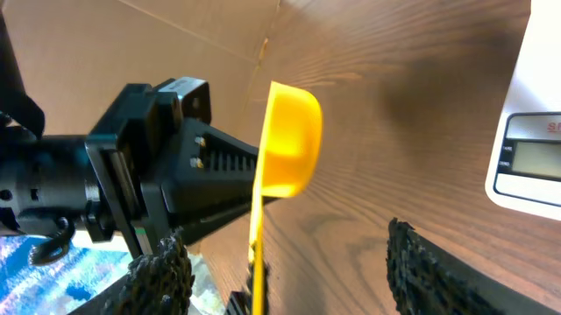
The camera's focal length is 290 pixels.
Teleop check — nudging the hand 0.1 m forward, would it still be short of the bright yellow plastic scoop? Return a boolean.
False
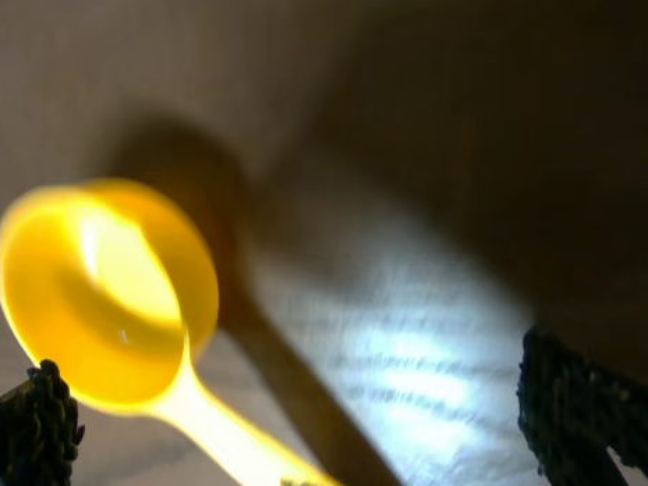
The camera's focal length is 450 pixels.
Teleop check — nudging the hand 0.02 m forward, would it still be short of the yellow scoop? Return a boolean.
True
